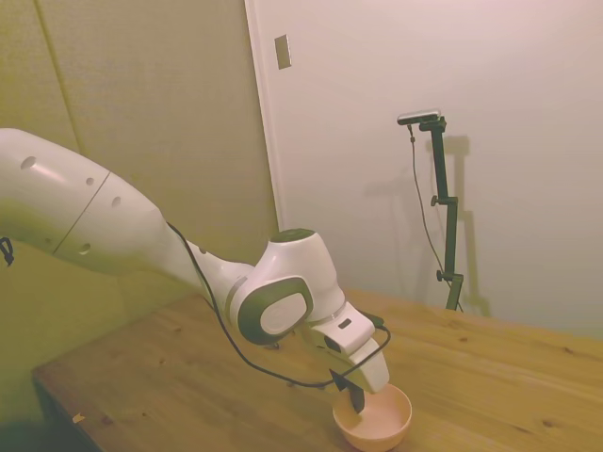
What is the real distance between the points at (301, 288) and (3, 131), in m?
0.37
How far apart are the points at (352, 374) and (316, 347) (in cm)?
9.0
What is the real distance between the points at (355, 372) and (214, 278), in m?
0.26
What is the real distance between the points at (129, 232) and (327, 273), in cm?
27.2
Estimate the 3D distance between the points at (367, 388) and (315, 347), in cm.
12.3
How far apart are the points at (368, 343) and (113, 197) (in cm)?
38.6
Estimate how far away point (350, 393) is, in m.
0.62
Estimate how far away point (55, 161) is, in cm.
36.2
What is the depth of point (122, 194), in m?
0.39
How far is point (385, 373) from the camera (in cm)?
53.8
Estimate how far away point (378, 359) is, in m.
0.53
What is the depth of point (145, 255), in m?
0.43
